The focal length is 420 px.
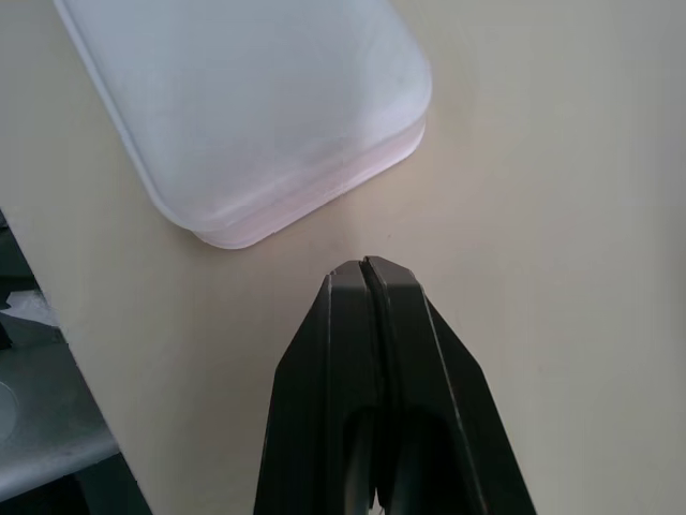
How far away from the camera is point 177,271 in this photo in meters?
0.12

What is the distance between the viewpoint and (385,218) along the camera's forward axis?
12.1cm

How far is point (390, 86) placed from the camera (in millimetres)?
105

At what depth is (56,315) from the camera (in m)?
0.12

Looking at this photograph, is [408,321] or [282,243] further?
[282,243]

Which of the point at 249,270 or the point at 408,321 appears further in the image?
the point at 249,270

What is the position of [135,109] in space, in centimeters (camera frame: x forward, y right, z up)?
(10.6, -5.1, 3.7)

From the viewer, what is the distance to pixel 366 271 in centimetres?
8.2

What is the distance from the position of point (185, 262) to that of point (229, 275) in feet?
0.04

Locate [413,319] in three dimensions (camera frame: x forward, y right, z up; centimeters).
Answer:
(6.6, 1.2, -1.0)

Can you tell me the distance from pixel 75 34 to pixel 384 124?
9.0 cm

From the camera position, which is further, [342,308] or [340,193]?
[340,193]

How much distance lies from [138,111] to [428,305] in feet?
0.28

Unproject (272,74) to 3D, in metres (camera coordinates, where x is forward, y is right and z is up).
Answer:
(0.107, -0.016, 0.046)

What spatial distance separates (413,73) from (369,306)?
6.6 cm

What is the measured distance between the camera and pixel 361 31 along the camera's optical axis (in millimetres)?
109

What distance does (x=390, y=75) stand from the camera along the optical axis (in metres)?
0.10

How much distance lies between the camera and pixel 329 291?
7.3 centimetres

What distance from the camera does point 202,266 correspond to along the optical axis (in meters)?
0.12

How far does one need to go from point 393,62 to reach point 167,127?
5.9cm
